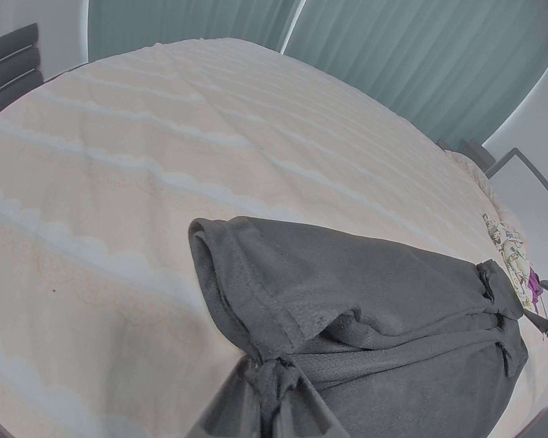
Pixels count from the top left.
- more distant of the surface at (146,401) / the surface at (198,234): surface at (198,234)
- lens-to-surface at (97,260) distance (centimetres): 9.0
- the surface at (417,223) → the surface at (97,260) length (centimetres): 34.1
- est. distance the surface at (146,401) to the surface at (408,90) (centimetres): 189.3
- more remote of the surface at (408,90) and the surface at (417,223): surface at (408,90)
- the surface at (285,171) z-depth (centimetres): 20.1
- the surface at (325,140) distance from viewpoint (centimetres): 29.5
